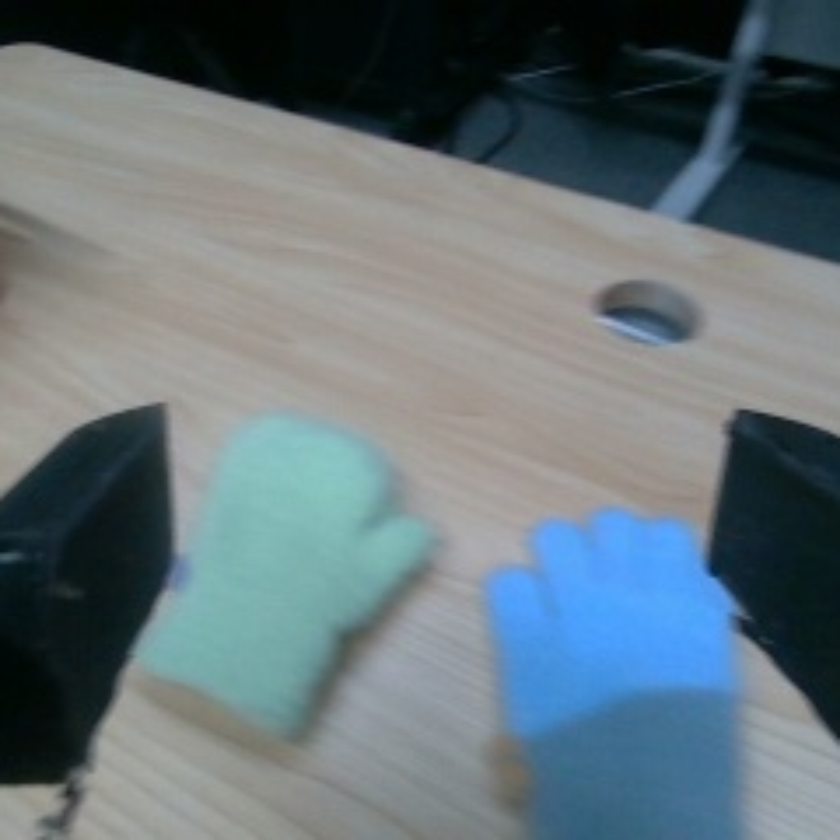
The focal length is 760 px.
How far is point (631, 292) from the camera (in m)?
0.38
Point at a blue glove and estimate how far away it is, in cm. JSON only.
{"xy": [624, 659], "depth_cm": 23.9}
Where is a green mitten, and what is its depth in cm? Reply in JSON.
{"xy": [281, 561], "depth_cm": 25.7}
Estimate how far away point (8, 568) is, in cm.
6.1
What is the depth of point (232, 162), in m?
0.47
